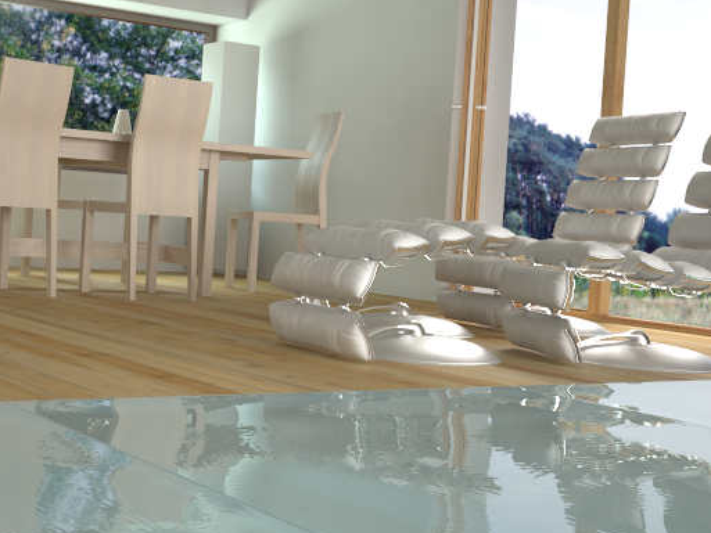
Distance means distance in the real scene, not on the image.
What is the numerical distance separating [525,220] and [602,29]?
3.65 m

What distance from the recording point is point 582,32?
21.8 metres

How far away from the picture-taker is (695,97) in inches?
228

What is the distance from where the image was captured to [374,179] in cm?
737

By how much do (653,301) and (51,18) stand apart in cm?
445

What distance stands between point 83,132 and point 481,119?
2.42 metres

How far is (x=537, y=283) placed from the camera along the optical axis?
4010 millimetres

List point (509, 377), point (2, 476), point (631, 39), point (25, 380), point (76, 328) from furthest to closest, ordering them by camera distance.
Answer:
1. point (631, 39)
2. point (76, 328)
3. point (509, 377)
4. point (25, 380)
5. point (2, 476)

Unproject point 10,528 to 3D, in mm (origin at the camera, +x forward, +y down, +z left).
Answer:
(1506, 327, 430)

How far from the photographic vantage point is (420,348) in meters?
3.77

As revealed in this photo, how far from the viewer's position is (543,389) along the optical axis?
10.8 ft

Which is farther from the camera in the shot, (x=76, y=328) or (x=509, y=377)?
(x=76, y=328)

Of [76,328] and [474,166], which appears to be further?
[474,166]

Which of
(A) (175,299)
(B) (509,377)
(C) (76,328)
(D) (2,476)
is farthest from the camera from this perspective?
(A) (175,299)

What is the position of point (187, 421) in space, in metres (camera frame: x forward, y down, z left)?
(2.38, 0.30, 0.33)

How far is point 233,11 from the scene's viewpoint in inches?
334

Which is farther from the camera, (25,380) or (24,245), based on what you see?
(24,245)

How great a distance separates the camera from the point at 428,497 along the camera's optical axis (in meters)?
1.88

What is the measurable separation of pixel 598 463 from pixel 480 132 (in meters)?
4.78

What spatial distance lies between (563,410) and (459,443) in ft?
2.07

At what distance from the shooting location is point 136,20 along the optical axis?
846 centimetres

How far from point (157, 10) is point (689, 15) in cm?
385

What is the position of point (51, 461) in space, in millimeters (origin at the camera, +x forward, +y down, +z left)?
(1915, 310, 480)
